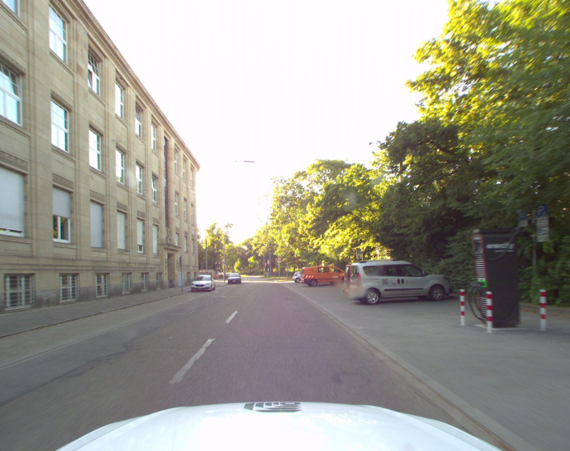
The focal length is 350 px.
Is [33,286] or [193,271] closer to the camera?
[33,286]

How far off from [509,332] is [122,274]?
70.7ft

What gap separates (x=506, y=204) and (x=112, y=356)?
43.5ft

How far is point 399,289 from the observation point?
14.8 metres

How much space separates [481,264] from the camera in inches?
337

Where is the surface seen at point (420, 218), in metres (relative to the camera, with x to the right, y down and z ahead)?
(6.47, -0.23, 17.24)

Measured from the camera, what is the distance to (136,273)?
80.1ft

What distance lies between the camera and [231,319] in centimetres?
1073

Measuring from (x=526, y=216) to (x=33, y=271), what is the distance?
1900cm

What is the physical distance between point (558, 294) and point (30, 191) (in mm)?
20321

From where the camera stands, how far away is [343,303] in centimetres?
1524

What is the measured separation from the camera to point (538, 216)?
11929 millimetres

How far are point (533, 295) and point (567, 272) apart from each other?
129 centimetres

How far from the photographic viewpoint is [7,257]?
12.7m

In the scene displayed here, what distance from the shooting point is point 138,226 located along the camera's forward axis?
26.7 meters

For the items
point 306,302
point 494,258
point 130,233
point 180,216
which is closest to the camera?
point 494,258

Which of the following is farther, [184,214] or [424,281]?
[184,214]

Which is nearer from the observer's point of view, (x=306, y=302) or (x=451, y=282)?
(x=451, y=282)

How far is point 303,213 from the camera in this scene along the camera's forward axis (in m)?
48.8

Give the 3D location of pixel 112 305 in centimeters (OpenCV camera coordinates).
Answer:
(-852, 386, 1623)

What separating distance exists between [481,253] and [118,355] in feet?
27.7

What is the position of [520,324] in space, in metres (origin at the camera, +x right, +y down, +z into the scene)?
(5.73, 2.41, 8.56)

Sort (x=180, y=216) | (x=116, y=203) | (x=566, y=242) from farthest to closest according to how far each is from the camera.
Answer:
1. (x=180, y=216)
2. (x=116, y=203)
3. (x=566, y=242)
